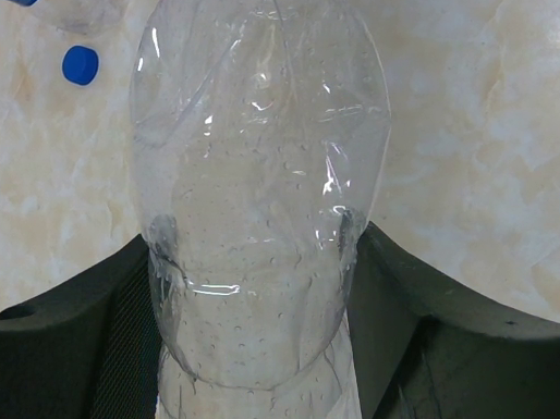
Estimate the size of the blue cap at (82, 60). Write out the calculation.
Actual span ~ 3.0 cm
Opposite edges: (74, 83), (87, 47)
Span in the image = sqrt((87 - 74)**2 + (83 - 47)**2) = 38 px
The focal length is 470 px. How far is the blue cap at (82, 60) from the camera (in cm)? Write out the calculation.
Distance = focal length * actual span / span in the image = 470 * 3.0 / 38 = 37.1 cm
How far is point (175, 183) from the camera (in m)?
0.088
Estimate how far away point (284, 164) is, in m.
0.087
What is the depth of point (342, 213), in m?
0.095
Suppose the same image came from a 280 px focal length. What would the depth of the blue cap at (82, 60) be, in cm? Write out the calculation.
Distance = focal length * actual span / span in the image = 280 * 3.0 / 38 = 22.1 cm
